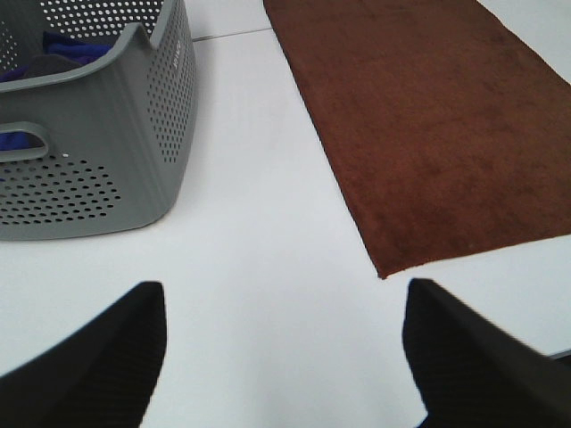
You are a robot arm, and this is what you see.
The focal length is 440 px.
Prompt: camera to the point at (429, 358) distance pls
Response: Close to 10 centimeters.

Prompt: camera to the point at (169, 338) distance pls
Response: About 38 centimeters.

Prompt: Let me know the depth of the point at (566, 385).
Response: That's 7 centimeters.

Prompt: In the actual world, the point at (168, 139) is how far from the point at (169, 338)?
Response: Around 19 centimeters, point to point.

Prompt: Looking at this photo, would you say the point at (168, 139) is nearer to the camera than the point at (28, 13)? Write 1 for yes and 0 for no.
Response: 1

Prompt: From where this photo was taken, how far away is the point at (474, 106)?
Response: Its depth is about 55 centimeters.

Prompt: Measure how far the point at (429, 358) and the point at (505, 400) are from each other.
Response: Estimated: 3 centimeters.

